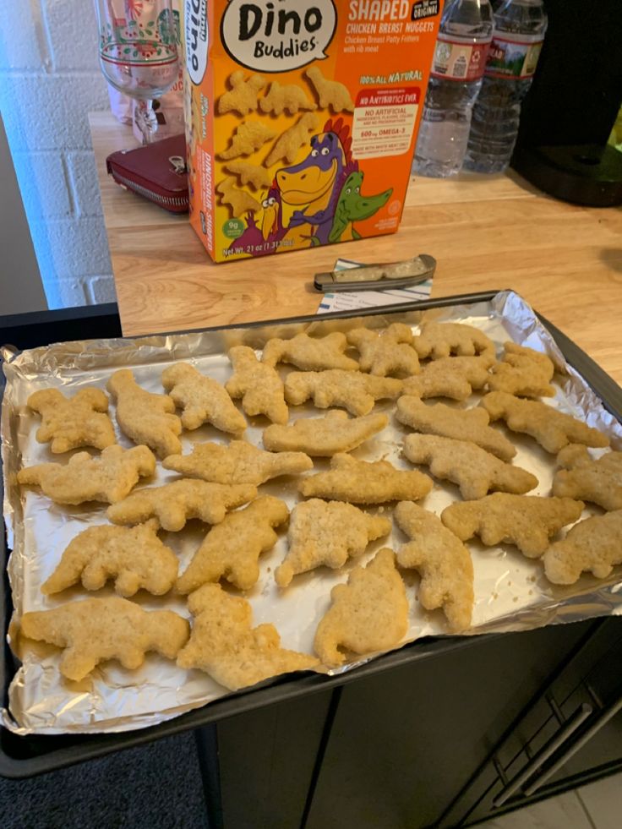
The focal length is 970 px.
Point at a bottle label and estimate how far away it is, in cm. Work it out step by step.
Position in the image: (459, 58)
Edge pixels: (432, 60), (485, 57)
Size in pixels = sqrt((485 - 432)^2 + (60 - 57)^2) = 53 px
Actual size: about 5.2 cm
Distance = focal length * actual size / size in pixels = 970 * 5.2 / 53 = 95.2 cm
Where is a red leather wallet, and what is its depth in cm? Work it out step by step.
Position in the image: (154, 172)
Edge pixels: (108, 155), (187, 185)
Size in pixels = sqrt((187 - 108)^2 + (185 - 155)^2) = 85 px
Actual size: about 7.9 cm
Distance = focal length * actual size / size in pixels = 970 * 7.9 / 85 = 90.2 cm
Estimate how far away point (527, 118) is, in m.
1.046
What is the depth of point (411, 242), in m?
0.925
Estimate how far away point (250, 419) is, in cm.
74.4
